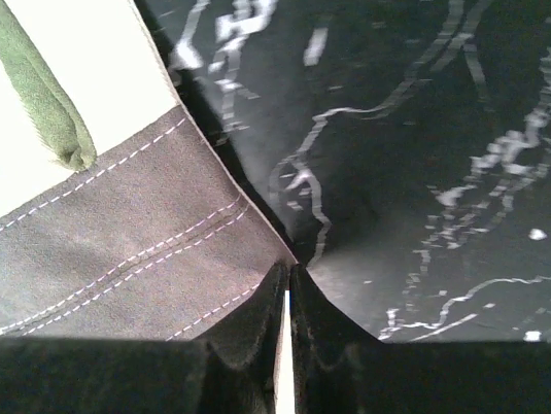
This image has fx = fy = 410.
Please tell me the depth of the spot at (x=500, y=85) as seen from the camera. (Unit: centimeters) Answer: 12.1 centimeters
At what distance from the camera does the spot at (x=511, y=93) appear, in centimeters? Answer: 12.2 centimeters
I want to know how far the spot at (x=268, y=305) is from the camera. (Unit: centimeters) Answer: 10.1 centimeters
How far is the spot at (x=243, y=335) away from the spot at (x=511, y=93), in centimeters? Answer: 10.9 centimeters
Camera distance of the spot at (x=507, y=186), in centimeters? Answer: 13.4 centimeters
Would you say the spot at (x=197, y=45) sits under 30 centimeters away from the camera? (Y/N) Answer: Y
